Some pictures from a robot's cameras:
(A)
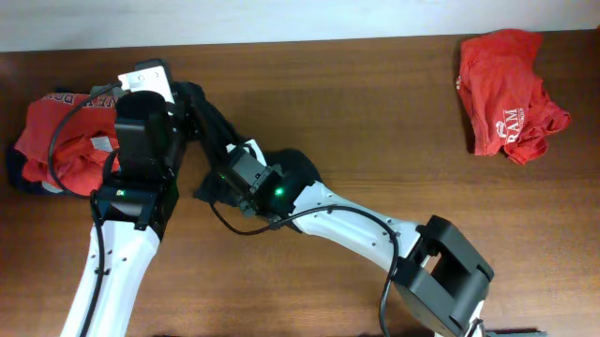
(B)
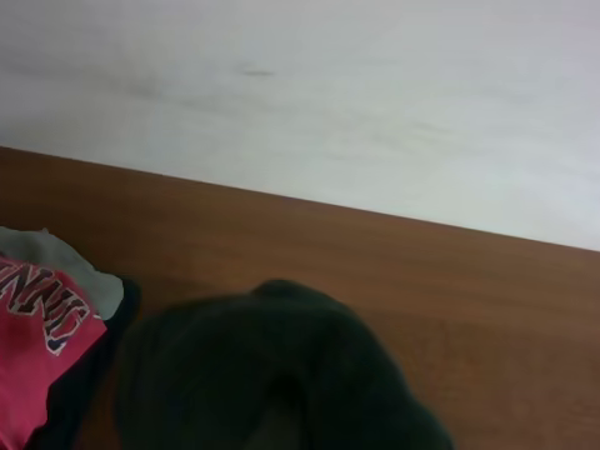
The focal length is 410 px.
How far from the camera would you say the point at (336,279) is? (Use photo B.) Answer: 46.9 centimetres
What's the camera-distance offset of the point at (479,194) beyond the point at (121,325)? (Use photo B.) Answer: 10.9 centimetres
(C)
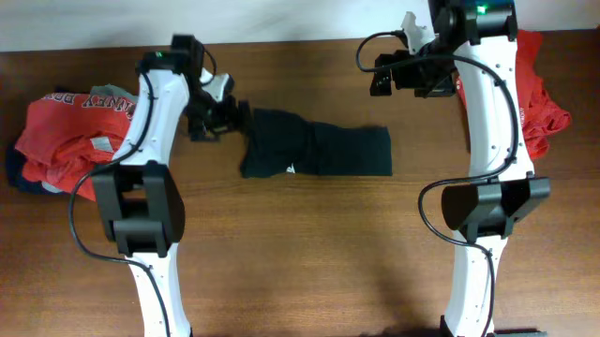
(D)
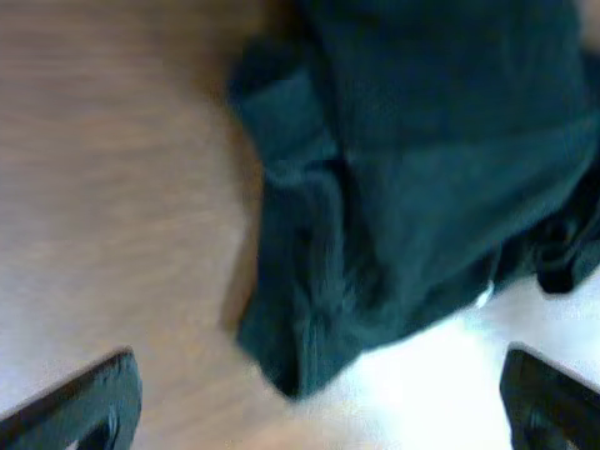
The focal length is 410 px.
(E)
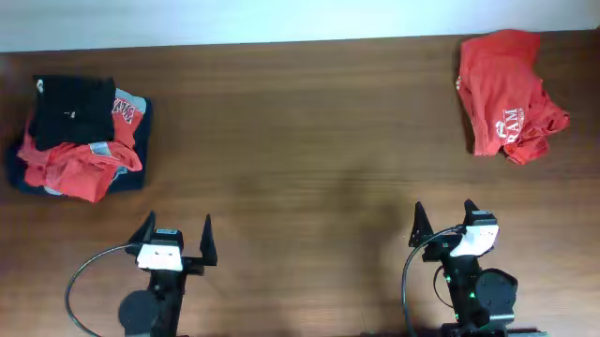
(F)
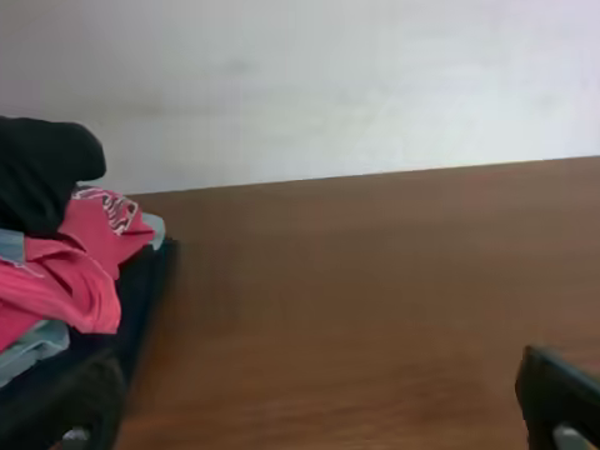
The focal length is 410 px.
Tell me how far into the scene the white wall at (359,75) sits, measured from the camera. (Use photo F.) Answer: 55.6 centimetres
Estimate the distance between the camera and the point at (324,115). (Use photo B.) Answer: 44.6 centimetres
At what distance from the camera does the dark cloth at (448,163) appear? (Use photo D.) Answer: 13.0 centimetres
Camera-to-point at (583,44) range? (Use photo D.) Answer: 18.9 centimetres
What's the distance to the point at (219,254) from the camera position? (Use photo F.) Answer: 45.7 centimetres
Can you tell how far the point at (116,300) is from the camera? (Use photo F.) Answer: 26.1 centimetres
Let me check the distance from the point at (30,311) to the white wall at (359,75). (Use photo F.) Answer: 47.0 centimetres
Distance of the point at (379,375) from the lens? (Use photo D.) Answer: 22.6 centimetres
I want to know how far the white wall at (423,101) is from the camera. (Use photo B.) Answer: 41.6 centimetres
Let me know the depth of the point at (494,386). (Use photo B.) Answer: 40.8 centimetres
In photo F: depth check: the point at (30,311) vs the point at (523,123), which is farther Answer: The point at (523,123)
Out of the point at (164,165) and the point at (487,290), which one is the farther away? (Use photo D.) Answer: The point at (487,290)
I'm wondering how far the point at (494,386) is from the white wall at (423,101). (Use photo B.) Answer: 30.5 centimetres
